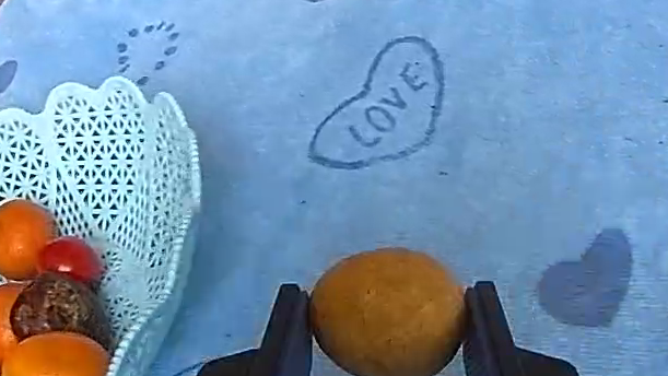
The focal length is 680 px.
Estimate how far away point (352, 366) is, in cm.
11.3
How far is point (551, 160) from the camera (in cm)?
24.9
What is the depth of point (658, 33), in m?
0.273
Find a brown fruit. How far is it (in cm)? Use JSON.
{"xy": [387, 316], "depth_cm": 10.9}
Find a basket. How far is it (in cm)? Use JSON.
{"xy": [130, 133], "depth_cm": 30.3}
